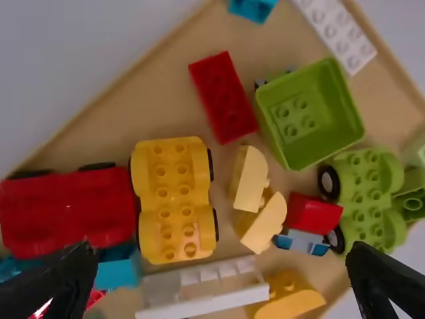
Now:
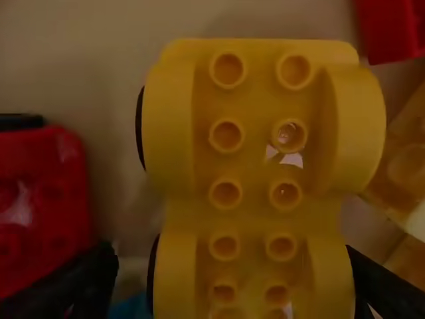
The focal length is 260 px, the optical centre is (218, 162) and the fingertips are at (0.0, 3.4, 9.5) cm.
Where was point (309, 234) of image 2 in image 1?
[195, 205]
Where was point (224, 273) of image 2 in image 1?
[166, 227]
